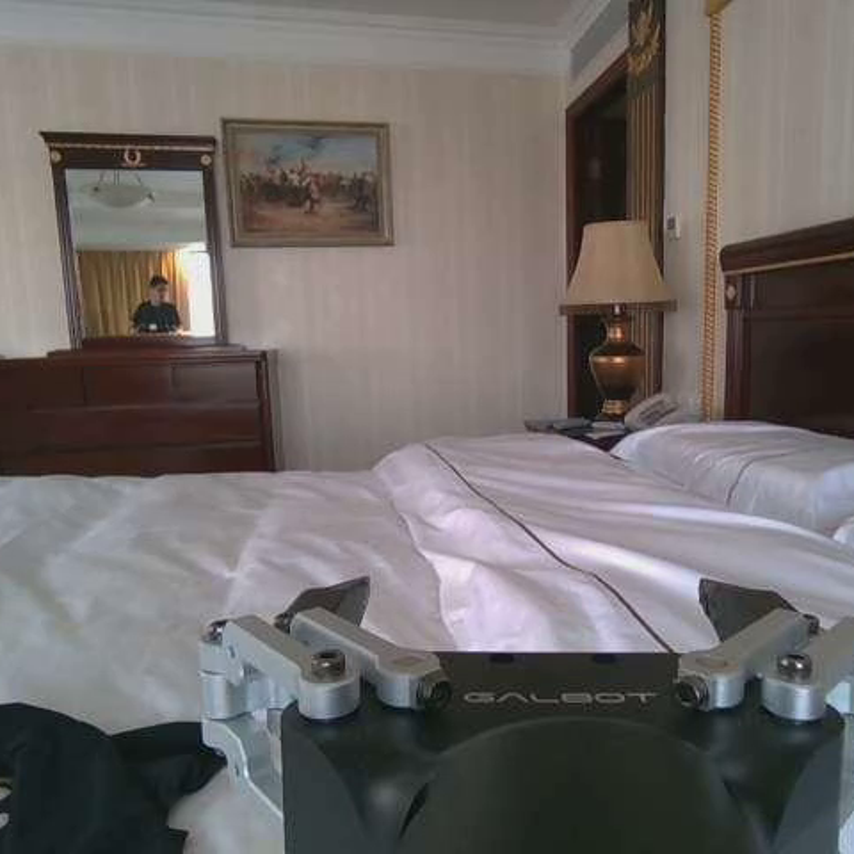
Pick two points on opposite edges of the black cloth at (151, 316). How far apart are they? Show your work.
True size ≈ 21.3 cm
Edge pixels: (132, 316), (178, 316)
Size in the image = 178 - 132 = 46 px
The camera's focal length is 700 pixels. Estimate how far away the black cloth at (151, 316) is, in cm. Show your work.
Distance from the camera = focal length · true size / size in the image = 700 · 21.3 / 46 = 324.1 cm
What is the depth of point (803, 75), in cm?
182.8
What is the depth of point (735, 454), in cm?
152.9
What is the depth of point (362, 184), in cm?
350.5
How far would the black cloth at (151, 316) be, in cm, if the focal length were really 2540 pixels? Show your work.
Distance from the camera = focal length · true size / size in the image = 2540 · 21.3 / 46 = 1176.1 cm
